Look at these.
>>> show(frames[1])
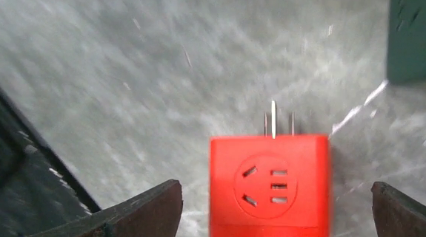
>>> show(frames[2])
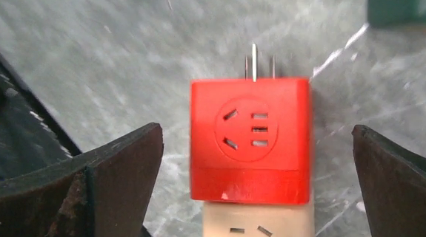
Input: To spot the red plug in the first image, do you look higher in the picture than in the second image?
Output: no
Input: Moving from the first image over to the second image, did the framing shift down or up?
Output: down
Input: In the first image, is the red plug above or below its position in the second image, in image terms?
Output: below
